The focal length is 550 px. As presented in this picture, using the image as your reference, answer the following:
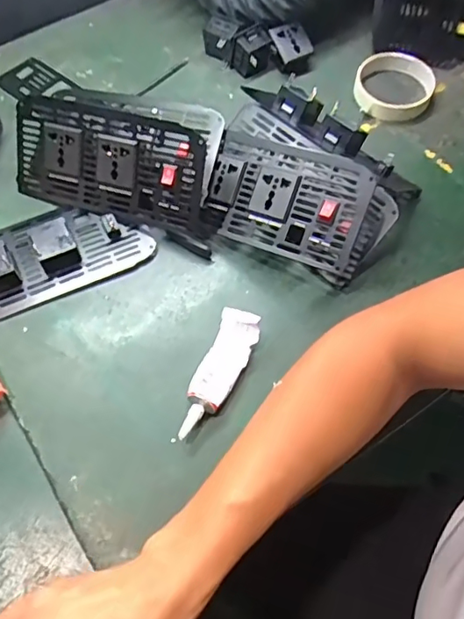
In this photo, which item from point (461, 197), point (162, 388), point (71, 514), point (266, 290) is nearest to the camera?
point (71, 514)

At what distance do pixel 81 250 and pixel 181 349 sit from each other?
5.35 inches

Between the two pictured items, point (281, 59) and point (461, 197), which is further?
point (281, 59)

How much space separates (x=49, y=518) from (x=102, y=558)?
0.051m

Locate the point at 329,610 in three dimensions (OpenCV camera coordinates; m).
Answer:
(0.096, 0.298, 0.521)

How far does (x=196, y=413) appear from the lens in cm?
42.4

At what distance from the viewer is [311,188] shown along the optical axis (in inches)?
18.62

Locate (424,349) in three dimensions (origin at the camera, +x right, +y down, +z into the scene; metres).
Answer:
(0.128, 0.027, 0.361)

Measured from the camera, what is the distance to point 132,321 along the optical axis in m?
0.484

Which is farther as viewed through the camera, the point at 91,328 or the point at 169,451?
the point at 91,328

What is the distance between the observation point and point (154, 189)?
19.72 inches

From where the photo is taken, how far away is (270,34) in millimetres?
619

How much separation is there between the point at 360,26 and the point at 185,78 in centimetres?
21.8

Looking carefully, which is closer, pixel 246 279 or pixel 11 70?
pixel 246 279

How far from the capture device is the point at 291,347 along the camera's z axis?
1.549 ft

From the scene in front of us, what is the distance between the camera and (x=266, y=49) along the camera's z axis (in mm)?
622

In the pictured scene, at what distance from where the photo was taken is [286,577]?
53.5 cm

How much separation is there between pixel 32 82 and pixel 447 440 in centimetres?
65.3

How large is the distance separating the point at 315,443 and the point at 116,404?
0.172m

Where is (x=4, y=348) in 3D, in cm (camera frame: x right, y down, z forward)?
(-19.1, 3.3, 46.5)

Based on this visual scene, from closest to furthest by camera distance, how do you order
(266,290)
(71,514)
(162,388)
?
(71,514), (162,388), (266,290)

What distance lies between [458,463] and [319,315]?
35.8 cm

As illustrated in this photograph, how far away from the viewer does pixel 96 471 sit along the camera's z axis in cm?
41.5
